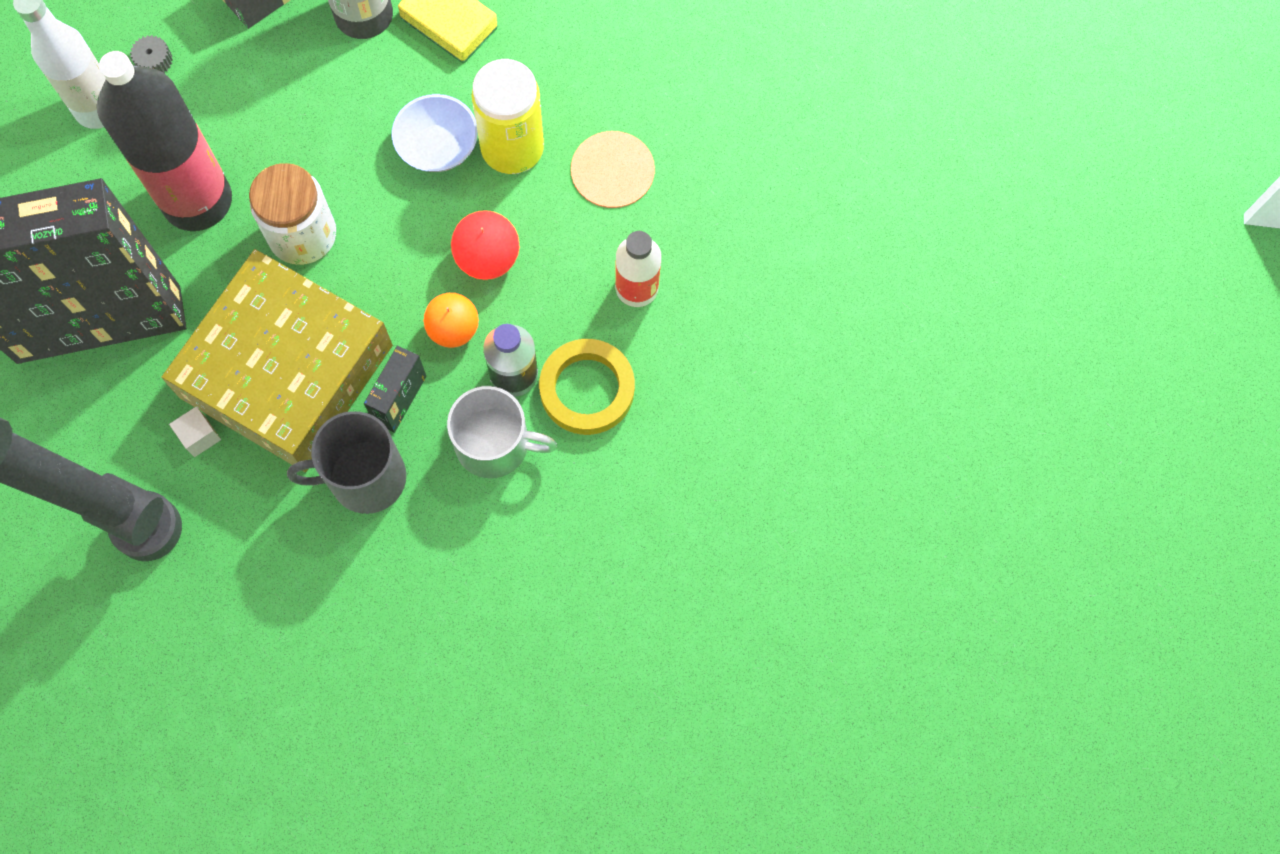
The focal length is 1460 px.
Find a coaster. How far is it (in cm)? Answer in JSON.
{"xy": [612, 169], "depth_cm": 181.5}
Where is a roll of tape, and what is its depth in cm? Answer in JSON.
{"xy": [579, 354], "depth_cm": 172.4}
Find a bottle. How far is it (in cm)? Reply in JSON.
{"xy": [64, 61], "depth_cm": 168.4}
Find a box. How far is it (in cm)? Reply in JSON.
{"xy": [78, 274], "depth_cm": 155.1}
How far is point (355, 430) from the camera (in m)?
1.659
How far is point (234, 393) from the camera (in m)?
1.643
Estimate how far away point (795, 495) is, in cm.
170.1
